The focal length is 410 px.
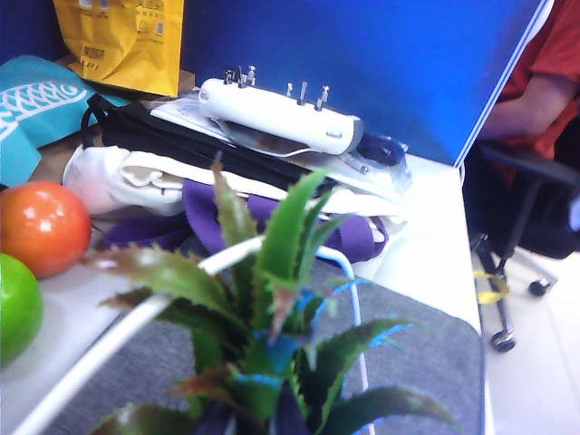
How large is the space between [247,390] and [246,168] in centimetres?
34.7

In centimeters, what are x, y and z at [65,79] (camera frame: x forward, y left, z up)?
(48.2, 27.0, 16.2)

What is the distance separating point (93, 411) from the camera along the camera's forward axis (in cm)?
26.0

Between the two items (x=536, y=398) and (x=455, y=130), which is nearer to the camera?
(x=455, y=130)

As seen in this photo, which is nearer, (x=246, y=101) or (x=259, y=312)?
(x=259, y=312)

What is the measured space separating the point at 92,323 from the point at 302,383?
282 mm

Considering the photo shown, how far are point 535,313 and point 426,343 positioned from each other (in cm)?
138.1

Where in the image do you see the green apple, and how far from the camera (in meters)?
(14, 309), 0.275 meters

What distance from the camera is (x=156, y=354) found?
29.6 centimetres

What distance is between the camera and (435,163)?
62.0 cm

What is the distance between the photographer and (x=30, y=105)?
0.416m

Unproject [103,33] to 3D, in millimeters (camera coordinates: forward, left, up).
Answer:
(480, 225, 215)

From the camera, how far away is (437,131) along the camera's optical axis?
584 millimetres

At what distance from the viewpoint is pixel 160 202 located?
1.137 feet

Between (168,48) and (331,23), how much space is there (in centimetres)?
21.2

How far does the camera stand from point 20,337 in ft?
0.934

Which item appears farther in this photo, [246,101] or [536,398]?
[536,398]

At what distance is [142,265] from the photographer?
79 mm
